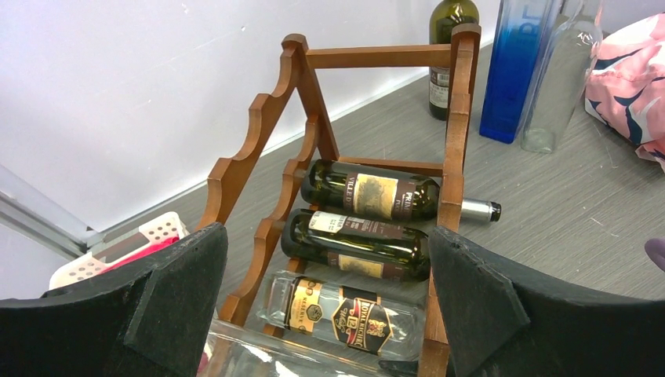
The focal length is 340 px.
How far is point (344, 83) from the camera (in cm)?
70.2
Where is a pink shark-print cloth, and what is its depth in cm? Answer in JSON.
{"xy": [624, 93], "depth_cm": 51.4}
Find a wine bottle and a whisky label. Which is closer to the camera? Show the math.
Wine bottle: at (375, 249), depth: about 43.4 cm
Whisky label: at (361, 320), depth: about 38.3 cm
Compare the depths: 38.3 < 43.4
Answer: whisky label
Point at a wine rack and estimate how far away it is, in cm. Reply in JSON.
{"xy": [456, 55], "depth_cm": 36.6}
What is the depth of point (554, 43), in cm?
44.8
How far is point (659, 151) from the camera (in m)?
0.470
